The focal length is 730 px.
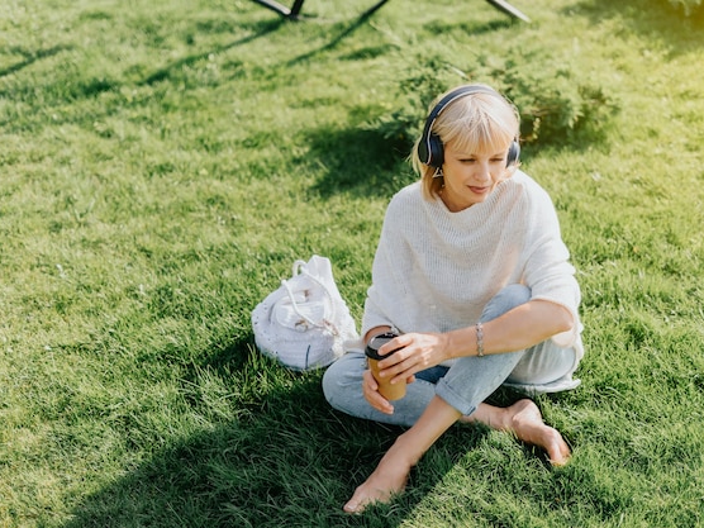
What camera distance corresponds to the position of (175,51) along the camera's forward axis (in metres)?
7.16

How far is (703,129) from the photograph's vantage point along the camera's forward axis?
5.28 m

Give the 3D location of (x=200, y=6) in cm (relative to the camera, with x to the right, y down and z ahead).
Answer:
(-168, -286, 815)

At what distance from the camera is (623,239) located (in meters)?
4.31

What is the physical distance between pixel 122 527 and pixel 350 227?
7.84ft

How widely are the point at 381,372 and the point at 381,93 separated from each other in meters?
4.10

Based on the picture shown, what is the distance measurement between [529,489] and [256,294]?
1.86 meters

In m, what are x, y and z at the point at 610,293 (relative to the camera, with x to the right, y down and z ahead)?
(1.39, 0.16, 3.90)

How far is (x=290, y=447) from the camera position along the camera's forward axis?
3.19m

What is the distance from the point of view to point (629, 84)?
239 inches

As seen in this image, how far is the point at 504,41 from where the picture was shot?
714 centimetres

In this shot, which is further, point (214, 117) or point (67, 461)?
point (214, 117)

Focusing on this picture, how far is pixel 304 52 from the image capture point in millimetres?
7182

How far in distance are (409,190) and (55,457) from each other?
1.95 m

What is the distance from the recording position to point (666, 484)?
2.86m

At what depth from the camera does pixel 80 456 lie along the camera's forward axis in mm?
3241

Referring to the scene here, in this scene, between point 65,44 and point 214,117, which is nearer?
point 214,117

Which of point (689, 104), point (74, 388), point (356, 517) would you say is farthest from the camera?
point (689, 104)

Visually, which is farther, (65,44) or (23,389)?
(65,44)

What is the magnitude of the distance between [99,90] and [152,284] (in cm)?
298

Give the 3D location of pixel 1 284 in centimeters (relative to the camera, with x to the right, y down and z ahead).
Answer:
(-206, 12, 432)

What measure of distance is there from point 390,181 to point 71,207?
7.22 ft

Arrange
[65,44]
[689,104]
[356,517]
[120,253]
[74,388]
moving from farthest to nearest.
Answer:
[65,44] > [689,104] > [120,253] > [74,388] > [356,517]
